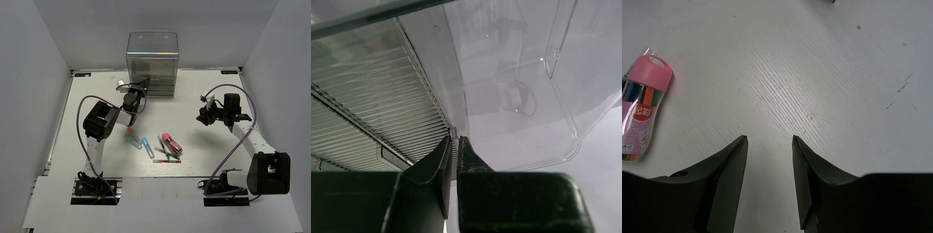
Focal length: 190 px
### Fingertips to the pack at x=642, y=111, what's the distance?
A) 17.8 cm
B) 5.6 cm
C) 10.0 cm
A) 17.8 cm

